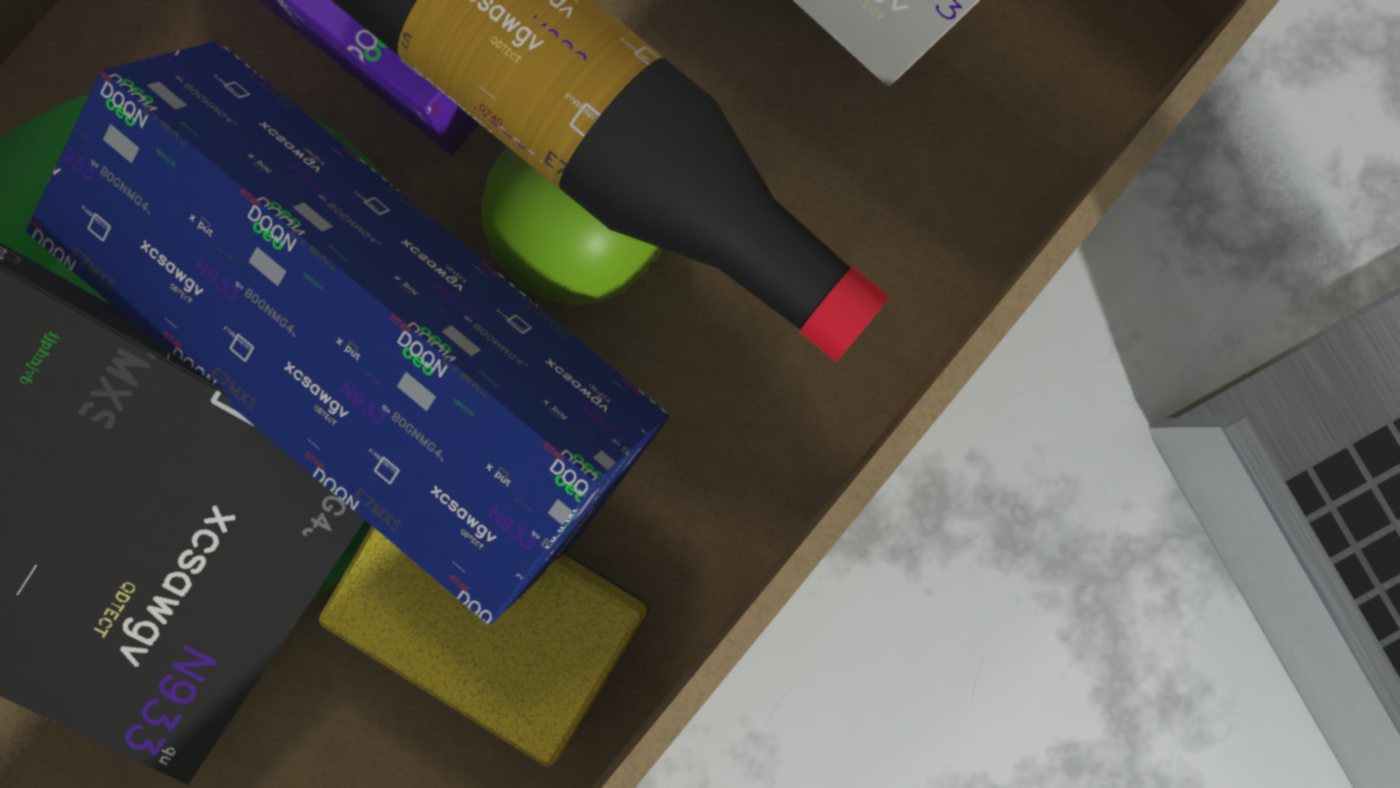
Report the depth value at the bottle at (626, 143).
A: 24.1 inches
B: 34.8 inches
A
Report the depth value at the box at (342, 321).
A: 47.1 inches
B: 24.6 inches
B
Report the depth value at the sponge at (502, 662).
A: 17.2 inches
B: 26.8 inches
C: 41.7 inches
B
